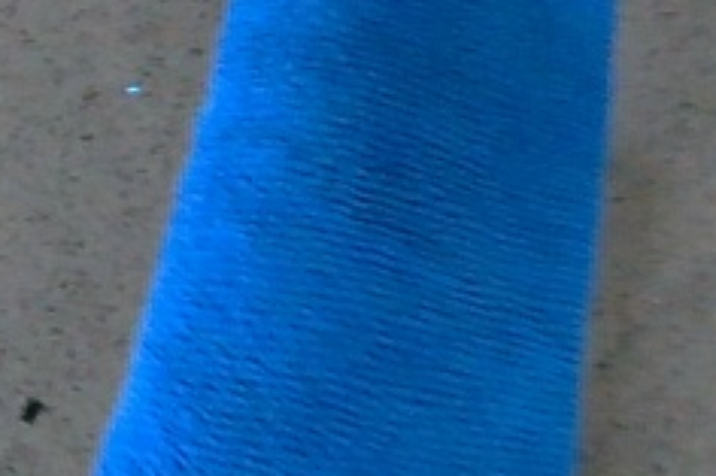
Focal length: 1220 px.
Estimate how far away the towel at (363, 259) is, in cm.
26.8
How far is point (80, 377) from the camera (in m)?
0.378
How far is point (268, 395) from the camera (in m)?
0.239
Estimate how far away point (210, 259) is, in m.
0.254
